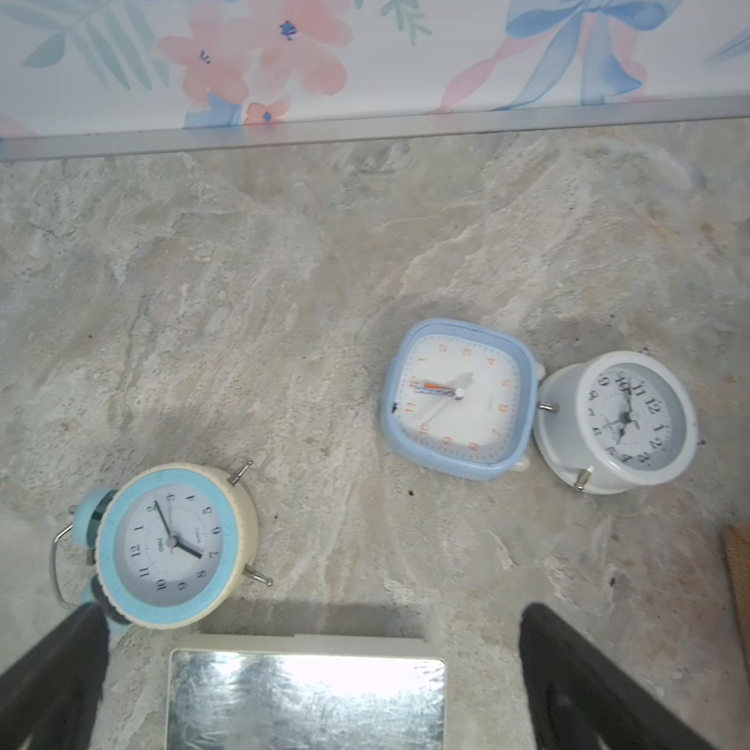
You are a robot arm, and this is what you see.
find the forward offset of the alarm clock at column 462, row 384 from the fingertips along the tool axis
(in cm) 18.2 cm from the fingertips.
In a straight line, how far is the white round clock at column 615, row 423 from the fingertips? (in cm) 25.6 cm from the fingertips.
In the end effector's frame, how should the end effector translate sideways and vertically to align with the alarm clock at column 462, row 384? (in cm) It's 9.1 cm right and 3.8 cm down.
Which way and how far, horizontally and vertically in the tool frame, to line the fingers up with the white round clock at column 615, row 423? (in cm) It's 18.7 cm right and 5.6 cm down.
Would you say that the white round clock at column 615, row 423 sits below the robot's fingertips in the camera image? No.
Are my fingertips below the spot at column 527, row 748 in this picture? No.
